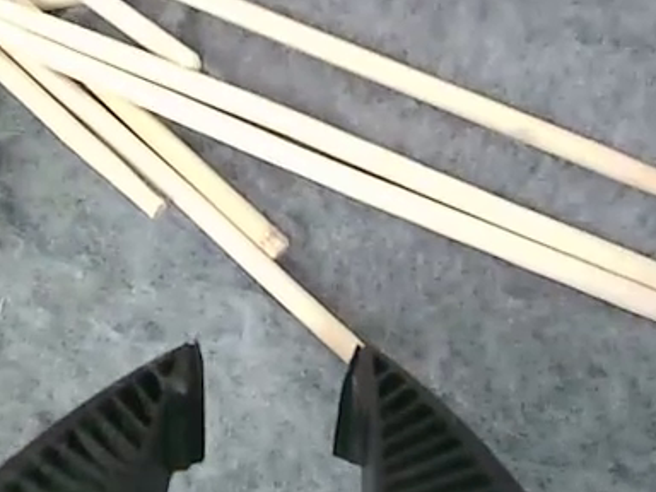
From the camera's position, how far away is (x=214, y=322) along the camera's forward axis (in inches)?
6.45

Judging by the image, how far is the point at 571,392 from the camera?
157 mm

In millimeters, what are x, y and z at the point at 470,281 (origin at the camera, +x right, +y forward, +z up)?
(29, 162, -7)

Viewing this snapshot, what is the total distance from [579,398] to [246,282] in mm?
71

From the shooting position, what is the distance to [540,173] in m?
0.165

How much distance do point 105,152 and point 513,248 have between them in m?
0.090

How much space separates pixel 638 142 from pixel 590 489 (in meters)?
0.070

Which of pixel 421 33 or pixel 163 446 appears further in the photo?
pixel 421 33

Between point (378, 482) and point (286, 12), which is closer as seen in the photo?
point (378, 482)

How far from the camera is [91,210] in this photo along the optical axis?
17.0 cm

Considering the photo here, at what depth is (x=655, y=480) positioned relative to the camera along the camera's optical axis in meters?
0.153

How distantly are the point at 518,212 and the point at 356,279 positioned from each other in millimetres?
35

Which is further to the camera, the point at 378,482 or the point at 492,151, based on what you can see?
the point at 492,151

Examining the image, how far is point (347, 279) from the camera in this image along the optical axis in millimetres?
164

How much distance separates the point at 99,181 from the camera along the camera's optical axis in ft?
0.561

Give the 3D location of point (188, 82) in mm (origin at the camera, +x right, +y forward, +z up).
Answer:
(-30, 167, 36)

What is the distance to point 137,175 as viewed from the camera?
16.9cm

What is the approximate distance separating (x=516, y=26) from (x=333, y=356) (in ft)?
0.265

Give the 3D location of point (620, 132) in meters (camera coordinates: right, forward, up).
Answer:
(0.060, 0.165, 0.023)

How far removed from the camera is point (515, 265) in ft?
0.532

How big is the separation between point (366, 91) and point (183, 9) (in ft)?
0.153
